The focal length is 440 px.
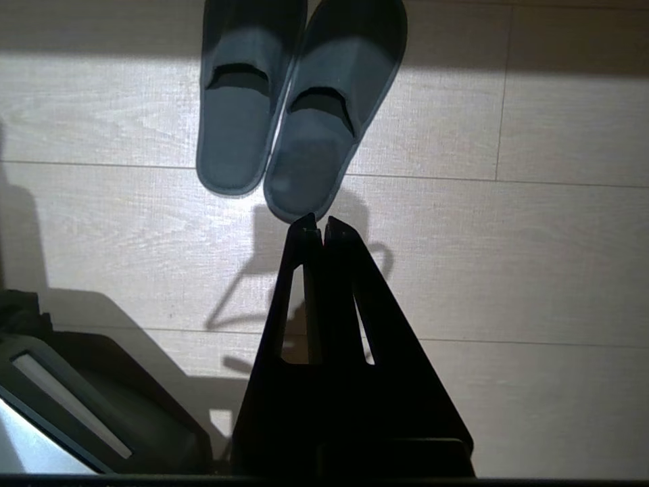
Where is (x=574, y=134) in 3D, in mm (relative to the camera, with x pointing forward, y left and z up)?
(535, -293, 128)

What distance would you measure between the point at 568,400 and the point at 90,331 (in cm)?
61.2

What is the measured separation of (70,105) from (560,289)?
62.8cm

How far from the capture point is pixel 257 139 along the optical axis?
0.49 m

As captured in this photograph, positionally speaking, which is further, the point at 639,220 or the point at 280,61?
the point at 639,220

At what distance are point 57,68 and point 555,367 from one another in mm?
703

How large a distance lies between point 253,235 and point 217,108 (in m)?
0.15

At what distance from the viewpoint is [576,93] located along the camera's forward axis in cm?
52.9

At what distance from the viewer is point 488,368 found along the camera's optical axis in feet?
1.86

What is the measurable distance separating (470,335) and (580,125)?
0.28 meters

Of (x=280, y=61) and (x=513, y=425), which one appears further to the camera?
(x=513, y=425)

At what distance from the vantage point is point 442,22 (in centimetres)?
50.4

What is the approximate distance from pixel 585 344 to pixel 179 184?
1.772 ft

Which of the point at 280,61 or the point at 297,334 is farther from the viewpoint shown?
the point at 297,334

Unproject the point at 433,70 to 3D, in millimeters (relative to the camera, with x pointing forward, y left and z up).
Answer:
(511, -123, 198)

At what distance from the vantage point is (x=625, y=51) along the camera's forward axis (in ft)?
1.73

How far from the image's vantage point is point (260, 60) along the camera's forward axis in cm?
42.0

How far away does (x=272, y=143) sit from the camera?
1.646 ft

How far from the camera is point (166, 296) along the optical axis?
0.52 meters

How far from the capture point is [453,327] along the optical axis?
1.824ft

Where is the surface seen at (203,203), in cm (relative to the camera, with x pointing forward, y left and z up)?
(50.9, 14.4, 4.7)
